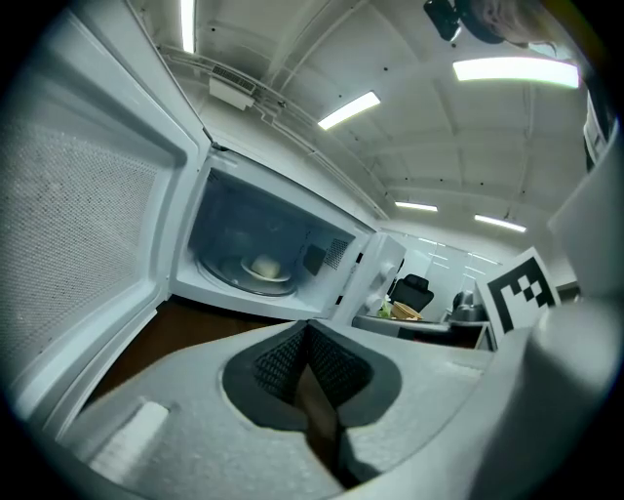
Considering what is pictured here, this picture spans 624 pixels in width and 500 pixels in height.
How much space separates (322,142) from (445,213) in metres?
4.395

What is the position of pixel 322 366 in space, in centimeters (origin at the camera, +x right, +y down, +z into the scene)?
(0.8, 7.8, 8.2)

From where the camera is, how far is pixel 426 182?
3453 millimetres

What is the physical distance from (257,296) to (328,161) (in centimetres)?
378.9

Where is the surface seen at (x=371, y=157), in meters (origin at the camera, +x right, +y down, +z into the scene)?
(1.718, -2.561, 3.580)

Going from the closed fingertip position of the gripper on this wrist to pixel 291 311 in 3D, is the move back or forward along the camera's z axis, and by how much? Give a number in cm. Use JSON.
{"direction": "forward", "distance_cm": 16.7}

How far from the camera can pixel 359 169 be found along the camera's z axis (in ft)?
12.434

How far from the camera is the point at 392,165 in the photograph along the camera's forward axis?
139.10 inches

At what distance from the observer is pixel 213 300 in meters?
0.211

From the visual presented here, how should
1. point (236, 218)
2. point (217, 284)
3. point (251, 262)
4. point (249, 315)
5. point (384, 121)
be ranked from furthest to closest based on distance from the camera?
point (384, 121), point (236, 218), point (251, 262), point (249, 315), point (217, 284)

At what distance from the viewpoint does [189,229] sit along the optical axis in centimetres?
18.6

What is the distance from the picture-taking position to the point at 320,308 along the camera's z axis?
31.5 cm

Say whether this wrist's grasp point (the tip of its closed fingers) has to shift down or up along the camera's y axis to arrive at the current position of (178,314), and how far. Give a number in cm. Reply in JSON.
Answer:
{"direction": "down", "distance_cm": 4.9}

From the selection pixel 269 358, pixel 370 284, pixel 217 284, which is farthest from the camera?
pixel 370 284

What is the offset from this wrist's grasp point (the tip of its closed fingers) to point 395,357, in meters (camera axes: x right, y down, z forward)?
(0.032, -0.002, -0.055)

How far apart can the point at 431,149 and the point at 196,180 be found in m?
4.185

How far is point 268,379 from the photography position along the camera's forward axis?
0.061 metres

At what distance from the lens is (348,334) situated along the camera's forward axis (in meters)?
0.083

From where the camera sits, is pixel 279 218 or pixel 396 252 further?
pixel 279 218

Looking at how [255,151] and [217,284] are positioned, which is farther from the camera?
[255,151]

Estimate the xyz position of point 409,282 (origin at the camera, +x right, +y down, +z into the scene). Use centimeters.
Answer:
(130.5, 45.0, 172.2)

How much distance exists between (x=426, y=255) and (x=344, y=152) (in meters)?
3.924

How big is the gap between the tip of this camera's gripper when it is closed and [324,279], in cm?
23.7

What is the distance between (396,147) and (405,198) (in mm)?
2145

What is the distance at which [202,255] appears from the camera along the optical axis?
0.293m

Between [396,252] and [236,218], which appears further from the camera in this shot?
[236,218]

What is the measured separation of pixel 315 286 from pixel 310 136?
372.1 centimetres
